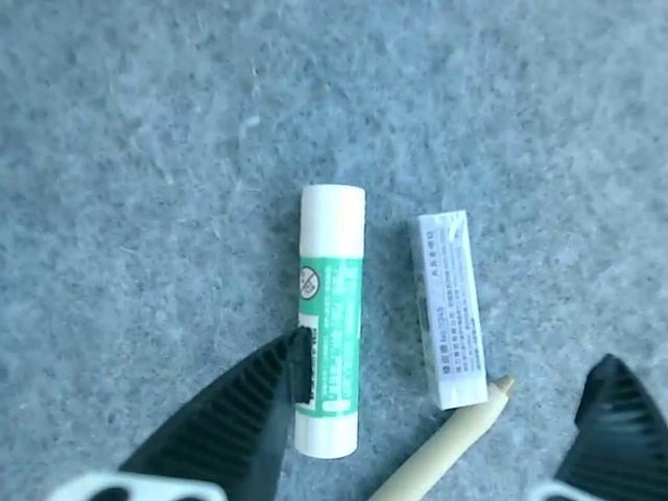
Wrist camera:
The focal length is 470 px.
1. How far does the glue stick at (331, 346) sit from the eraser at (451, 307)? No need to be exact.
38 mm
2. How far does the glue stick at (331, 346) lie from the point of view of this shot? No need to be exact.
139 mm
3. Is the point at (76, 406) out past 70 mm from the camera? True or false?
true
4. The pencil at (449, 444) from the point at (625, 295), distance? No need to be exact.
79 mm
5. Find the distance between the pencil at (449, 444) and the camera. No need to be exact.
151 mm
